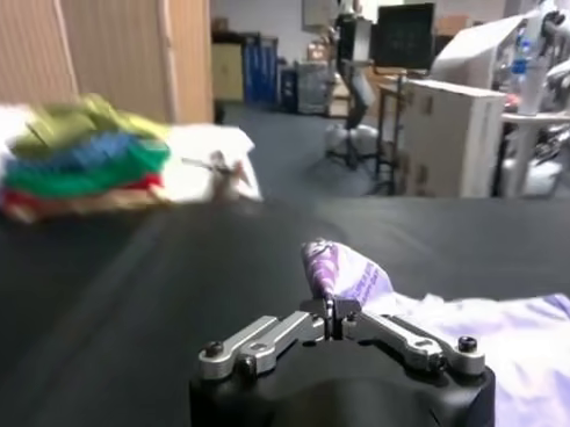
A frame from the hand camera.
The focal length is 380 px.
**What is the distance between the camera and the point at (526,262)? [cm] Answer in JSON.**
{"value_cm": 41.7}

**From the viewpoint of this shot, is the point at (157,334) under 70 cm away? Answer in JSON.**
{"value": true}

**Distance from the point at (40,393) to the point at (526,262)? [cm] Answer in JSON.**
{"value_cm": 47.7}

